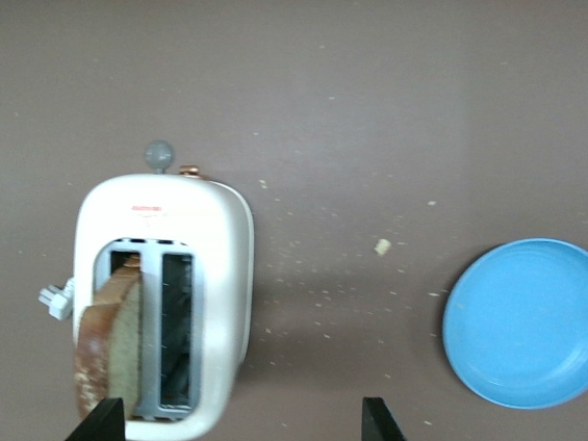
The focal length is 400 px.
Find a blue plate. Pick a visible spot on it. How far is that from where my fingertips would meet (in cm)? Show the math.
Where the fingertips would meet: pixel (244, 406), depth ≈ 16.4 cm
Blue plate: pixel (521, 314), depth ≈ 47.0 cm
Ahead = object depth - fingertip depth = 47.0 - 16.4 = 30.6 cm
Right of the fingertips ≈ 30.6 cm
Down from the fingertips ≈ 0.9 cm
Total distance = √(ahead² + right² + down²) = √(30.6² + 30.6² + 0.9²) = 43.3 cm
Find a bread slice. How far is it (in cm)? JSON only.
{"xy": [110, 325], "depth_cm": 25.4}
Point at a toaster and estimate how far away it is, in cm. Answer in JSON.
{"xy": [186, 224], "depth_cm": 31.1}
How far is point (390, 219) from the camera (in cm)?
46.7
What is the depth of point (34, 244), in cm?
47.9
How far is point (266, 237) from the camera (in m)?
0.472
